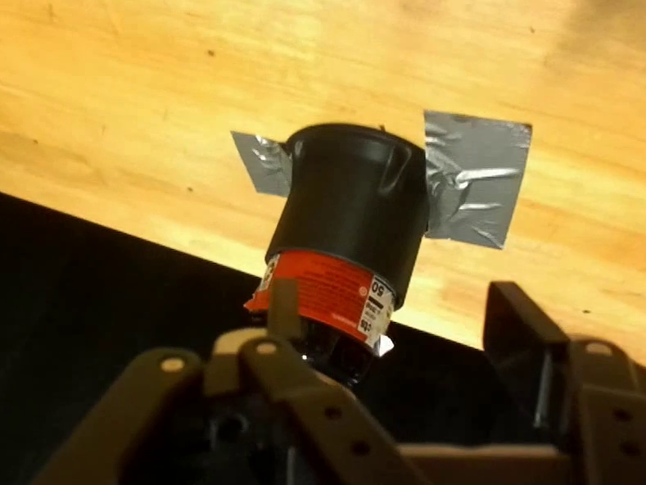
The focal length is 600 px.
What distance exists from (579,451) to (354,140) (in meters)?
0.236

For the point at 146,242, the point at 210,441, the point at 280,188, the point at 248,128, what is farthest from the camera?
the point at 146,242

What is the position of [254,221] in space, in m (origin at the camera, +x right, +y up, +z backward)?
(-0.054, 0.016, -0.468)

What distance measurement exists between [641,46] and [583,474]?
0.593 ft

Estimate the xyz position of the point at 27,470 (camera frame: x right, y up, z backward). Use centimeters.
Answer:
(-37.1, -28.6, -73.7)

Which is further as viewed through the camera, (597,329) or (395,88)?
(597,329)

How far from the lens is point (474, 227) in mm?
367

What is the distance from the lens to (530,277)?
0.404 metres

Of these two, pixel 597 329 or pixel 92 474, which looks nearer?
pixel 92 474

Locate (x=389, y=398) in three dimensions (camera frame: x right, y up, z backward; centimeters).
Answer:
(8.5, -20.2, -79.0)

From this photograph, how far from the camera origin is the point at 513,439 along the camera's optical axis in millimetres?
788

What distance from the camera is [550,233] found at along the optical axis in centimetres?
34.5

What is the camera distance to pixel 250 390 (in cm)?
11.5

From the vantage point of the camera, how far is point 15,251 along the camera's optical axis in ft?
2.843

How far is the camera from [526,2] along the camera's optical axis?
213 millimetres

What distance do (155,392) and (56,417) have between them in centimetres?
75.7

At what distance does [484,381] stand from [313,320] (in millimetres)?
580

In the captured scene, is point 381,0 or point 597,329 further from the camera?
point 597,329

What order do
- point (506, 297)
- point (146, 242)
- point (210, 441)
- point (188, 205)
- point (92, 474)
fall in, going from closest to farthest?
point (92, 474)
point (210, 441)
point (506, 297)
point (188, 205)
point (146, 242)

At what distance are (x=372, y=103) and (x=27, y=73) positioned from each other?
23.2 centimetres

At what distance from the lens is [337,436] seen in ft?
0.299

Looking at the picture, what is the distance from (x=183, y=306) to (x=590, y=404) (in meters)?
0.769

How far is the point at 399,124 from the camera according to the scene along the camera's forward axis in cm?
30.0
